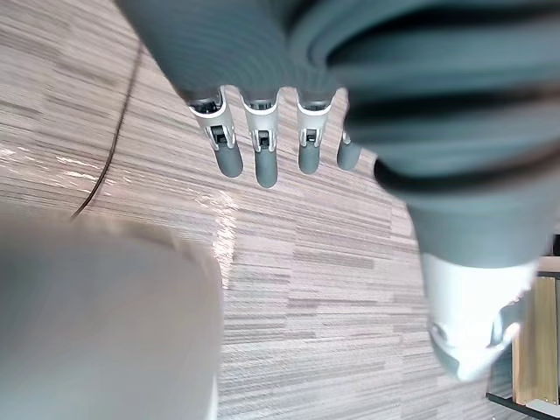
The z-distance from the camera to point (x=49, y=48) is 443 mm.
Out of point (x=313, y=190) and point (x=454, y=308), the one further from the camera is point (x=313, y=190).
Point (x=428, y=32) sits 45 mm from the camera.
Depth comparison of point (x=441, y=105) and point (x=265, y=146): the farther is point (x=265, y=146).
